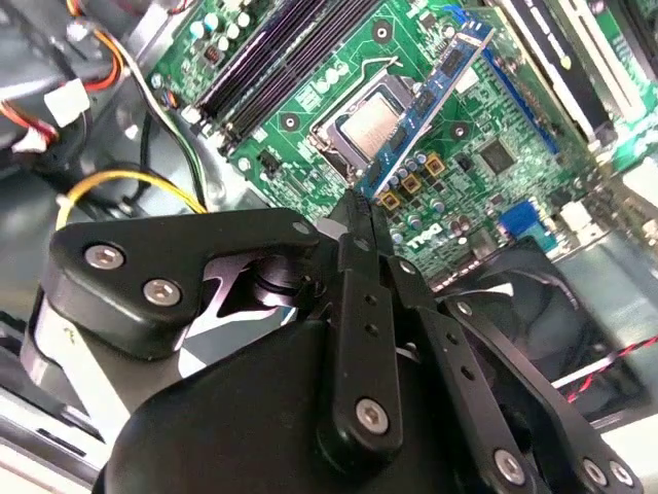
nearer the camera? point <482, 277> or point <459, 416>
Point <459, 416> is nearer the lens.
is point <314, 321> nearer to camera compared to point <313, 309>
Return a boolean.
True
How far away from the viewer does point <73, 329> sit?
Depth: 0.072 m.
How far away does point <159, 134> sit from the point where this was shot?
Close to 0.279 m.
